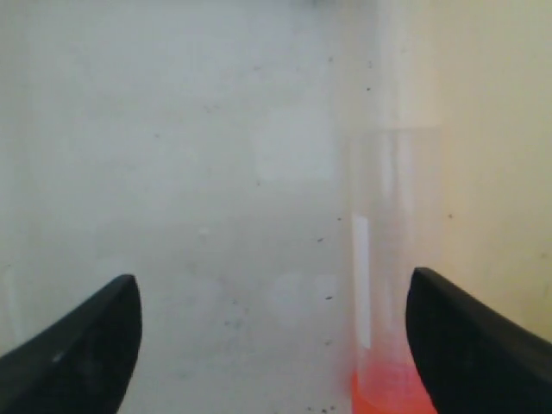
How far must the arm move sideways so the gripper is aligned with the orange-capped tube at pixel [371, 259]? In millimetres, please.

36mm to the right

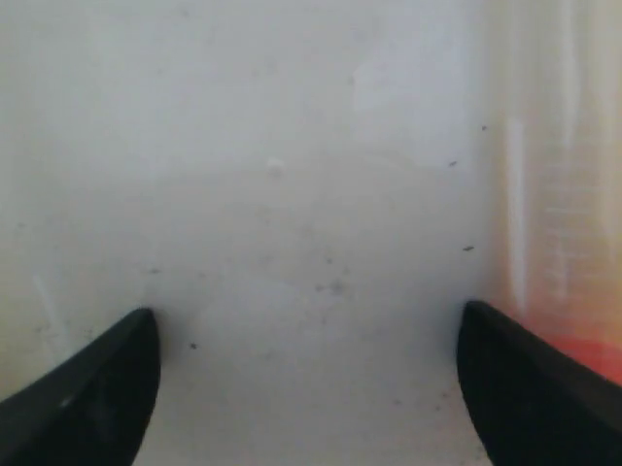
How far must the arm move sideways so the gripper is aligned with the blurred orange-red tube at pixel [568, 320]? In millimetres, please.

62mm to the right

